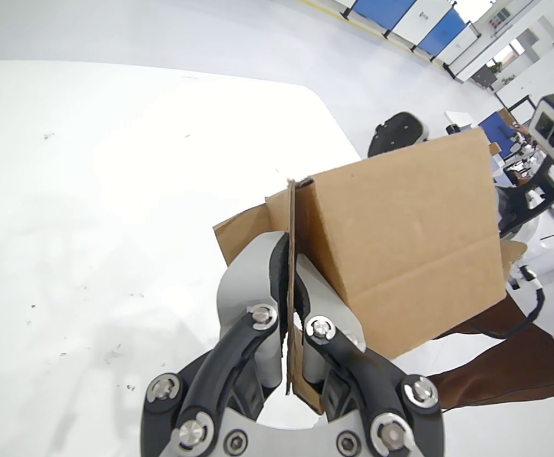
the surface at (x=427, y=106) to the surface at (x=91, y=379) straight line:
484.2 cm
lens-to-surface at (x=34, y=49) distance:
113.4 cm
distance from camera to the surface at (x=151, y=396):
6.6 cm
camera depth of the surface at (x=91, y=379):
22.8 cm
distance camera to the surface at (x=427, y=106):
395.2 cm
